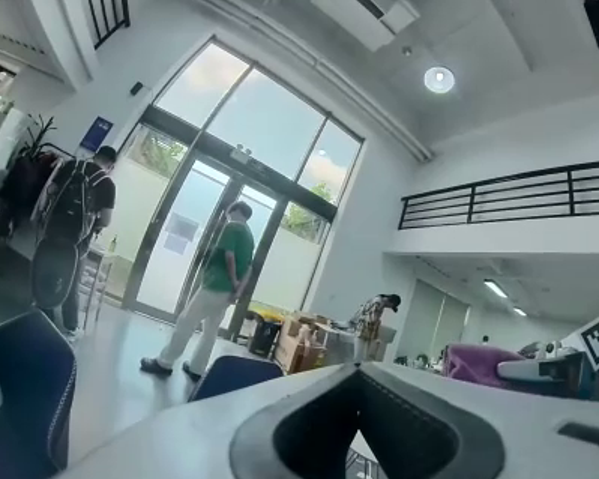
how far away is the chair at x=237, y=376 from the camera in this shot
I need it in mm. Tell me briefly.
In camera coordinates, the chair at x=237, y=376 has a depth of 788 millimetres.
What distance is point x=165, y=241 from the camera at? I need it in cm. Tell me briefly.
Looking through the camera, point x=165, y=241 is about 309.0 centimetres away.
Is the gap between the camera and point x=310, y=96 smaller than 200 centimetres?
no
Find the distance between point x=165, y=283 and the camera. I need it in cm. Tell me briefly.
The distance between the lens and point x=165, y=283 is 306.2 centimetres.
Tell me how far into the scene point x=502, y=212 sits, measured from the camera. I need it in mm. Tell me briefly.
In camera coordinates, point x=502, y=212 has a depth of 2438 millimetres.
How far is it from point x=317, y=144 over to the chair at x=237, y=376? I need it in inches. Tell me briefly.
The actual distance between point x=317, y=144 and the chair at x=237, y=376 is close to 157.4 inches.
